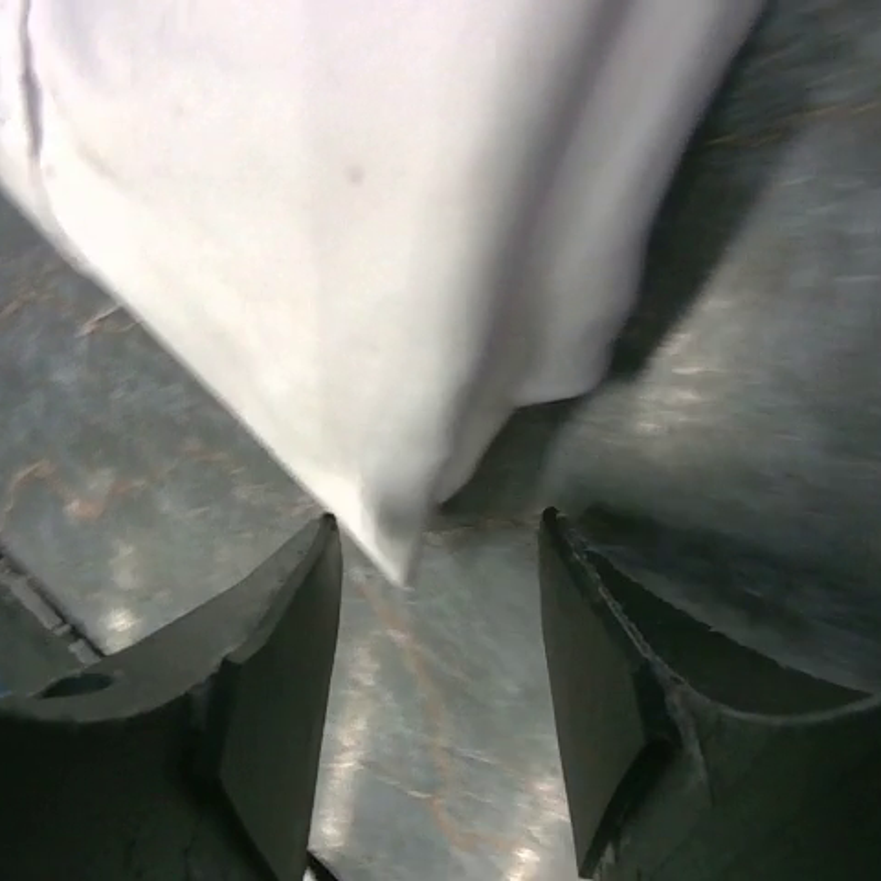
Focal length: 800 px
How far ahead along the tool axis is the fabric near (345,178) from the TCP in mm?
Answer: ~33mm.
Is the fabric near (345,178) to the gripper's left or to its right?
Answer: Left.
